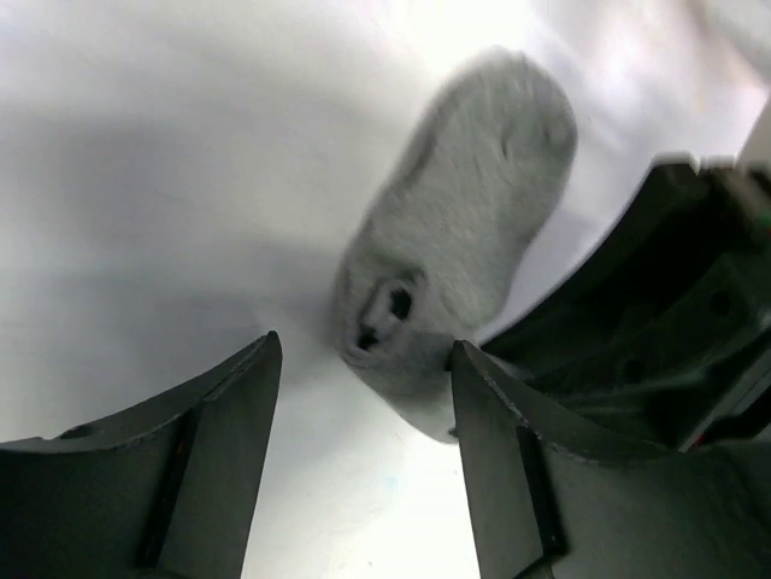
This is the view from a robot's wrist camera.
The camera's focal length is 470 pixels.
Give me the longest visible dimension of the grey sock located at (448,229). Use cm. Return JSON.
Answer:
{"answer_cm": 14.1}
